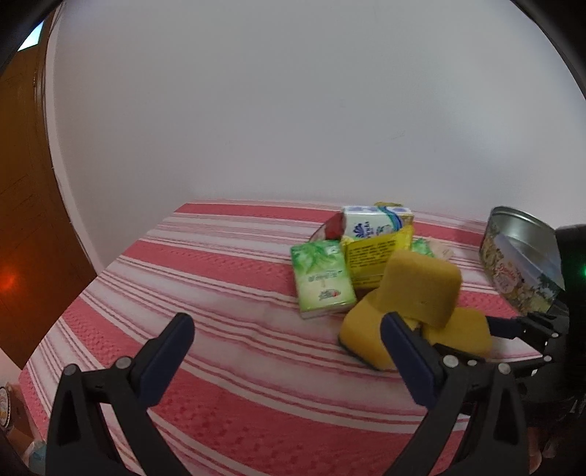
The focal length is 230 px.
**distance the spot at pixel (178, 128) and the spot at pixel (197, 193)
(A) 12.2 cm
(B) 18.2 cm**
(B) 18.2 cm

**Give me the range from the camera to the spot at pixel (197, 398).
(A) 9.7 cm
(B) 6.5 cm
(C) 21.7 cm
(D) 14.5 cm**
(D) 14.5 cm

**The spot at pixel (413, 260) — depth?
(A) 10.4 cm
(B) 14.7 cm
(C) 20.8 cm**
(B) 14.7 cm

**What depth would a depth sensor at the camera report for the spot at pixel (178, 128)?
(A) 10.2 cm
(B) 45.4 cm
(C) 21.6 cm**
(B) 45.4 cm

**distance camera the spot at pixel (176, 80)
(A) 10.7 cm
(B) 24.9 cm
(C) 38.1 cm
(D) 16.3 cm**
(C) 38.1 cm

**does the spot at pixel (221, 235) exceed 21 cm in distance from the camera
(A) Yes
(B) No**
(A) Yes

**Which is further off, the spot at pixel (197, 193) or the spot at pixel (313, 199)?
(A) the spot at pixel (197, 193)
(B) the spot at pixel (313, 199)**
(A) the spot at pixel (197, 193)

